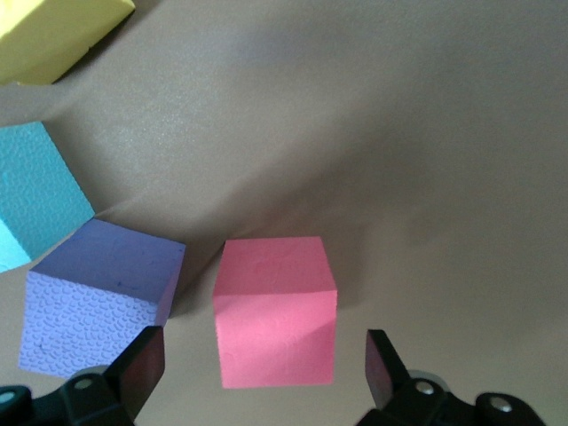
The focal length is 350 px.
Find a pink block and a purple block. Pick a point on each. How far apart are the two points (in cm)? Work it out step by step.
Pink block: at (275, 293), depth ≈ 16.2 cm
Purple block: at (105, 286), depth ≈ 15.9 cm
Offset in the image plane ≈ 7.9 cm
Depth offset = 16.2 - 15.9 = 0.3 cm
Total distance = √(offset in the image plane² + depth offset²) = √(7.9² + 0.3²) = 7.9 cm
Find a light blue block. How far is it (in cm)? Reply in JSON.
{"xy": [44, 204], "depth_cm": 17.0}
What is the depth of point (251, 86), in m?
0.183
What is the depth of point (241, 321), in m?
0.167
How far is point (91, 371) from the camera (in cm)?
12.0
